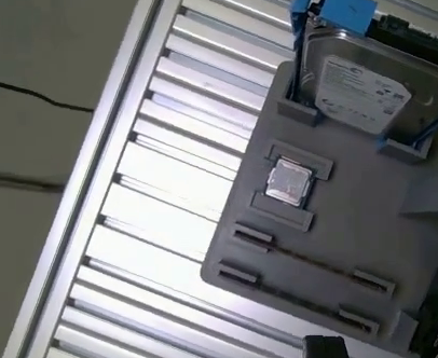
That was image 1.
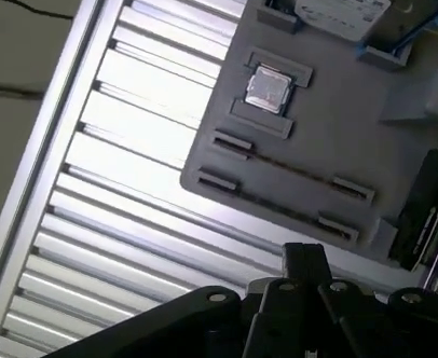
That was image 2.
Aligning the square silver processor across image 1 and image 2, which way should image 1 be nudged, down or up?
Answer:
up
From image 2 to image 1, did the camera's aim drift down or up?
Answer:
up
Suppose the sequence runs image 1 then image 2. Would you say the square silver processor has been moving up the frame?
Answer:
yes
